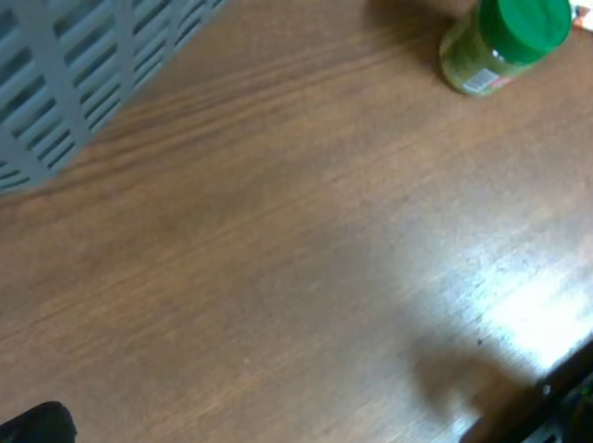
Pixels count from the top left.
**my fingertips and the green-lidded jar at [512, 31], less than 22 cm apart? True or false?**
False.

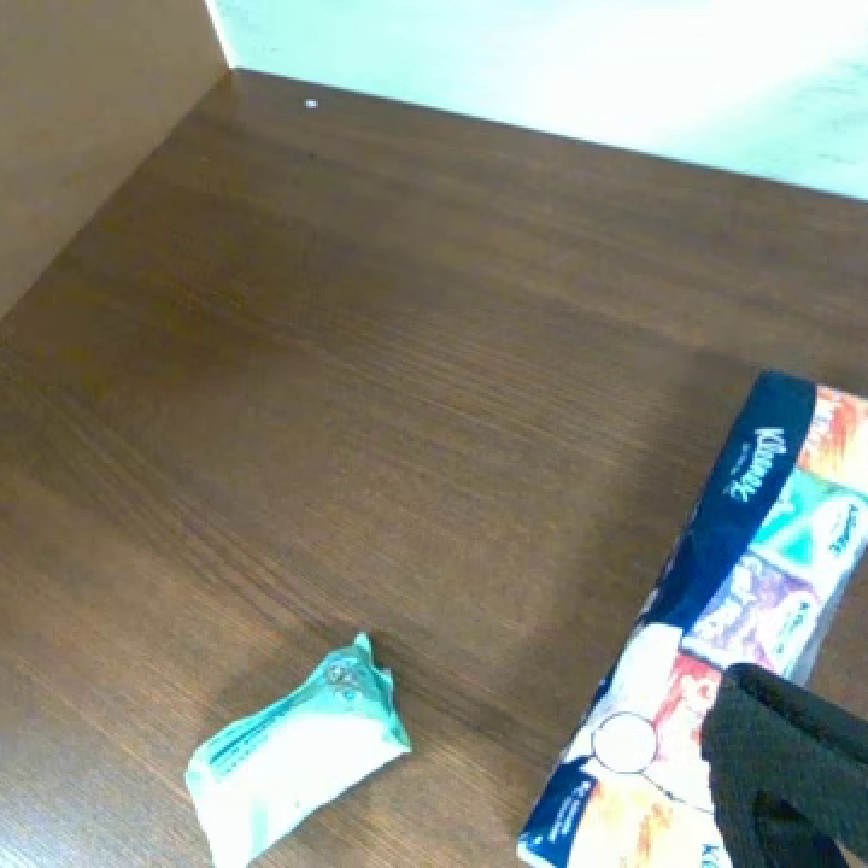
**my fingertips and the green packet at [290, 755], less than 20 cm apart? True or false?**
False.

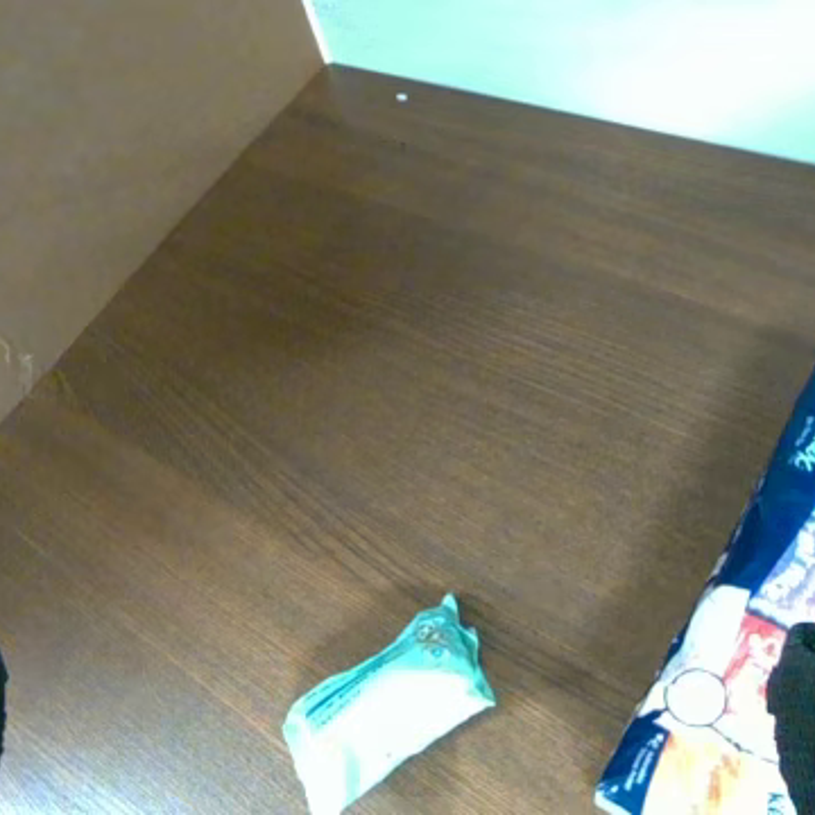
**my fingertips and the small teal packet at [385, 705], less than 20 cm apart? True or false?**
False.

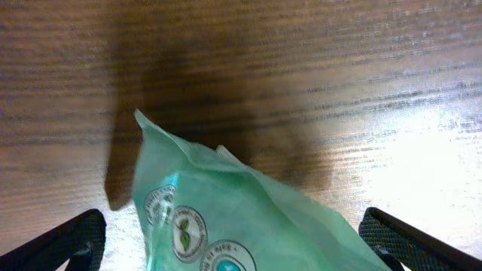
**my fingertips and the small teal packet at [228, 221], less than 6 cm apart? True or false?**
True.

